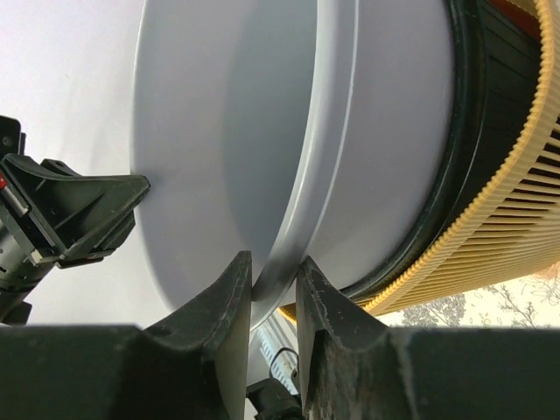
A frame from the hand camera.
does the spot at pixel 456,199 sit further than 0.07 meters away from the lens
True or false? True
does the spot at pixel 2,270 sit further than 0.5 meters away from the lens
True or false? False
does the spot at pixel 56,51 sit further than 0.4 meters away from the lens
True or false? True
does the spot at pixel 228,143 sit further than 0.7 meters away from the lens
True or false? False
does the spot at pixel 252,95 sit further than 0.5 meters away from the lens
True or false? False
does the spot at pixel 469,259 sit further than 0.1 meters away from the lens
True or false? True
